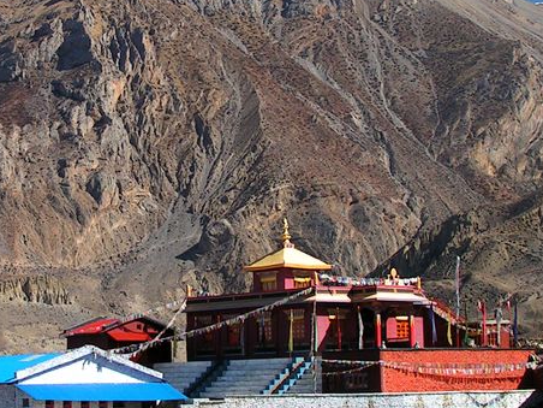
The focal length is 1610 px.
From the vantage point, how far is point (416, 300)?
5470 centimetres

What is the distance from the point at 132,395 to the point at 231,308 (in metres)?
9.29

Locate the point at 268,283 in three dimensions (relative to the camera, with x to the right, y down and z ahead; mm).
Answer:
(-115, 2897, 59022)

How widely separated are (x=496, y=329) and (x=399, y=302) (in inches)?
304

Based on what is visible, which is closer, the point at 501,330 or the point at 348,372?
the point at 348,372

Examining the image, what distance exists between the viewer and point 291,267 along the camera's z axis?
5834 cm

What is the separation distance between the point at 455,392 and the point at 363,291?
584cm

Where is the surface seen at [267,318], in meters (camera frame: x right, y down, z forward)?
(-0.15, 3.87, 54.90)

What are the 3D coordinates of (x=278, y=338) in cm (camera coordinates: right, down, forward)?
(22, 453, 5450)

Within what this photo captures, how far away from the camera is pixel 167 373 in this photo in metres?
54.6

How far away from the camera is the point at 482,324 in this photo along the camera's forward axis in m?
58.7

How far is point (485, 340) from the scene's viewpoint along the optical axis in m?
58.8

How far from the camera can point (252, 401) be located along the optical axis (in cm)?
4625

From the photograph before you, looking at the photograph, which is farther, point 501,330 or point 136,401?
point 501,330

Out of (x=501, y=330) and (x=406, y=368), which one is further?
(x=501, y=330)

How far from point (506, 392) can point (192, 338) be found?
12158 mm

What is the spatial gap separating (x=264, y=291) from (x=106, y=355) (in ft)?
28.1

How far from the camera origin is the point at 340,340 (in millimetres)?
53486

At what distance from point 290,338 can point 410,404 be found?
22.0 ft

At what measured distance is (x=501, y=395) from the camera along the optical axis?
50.5 meters

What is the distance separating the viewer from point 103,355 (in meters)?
48.7
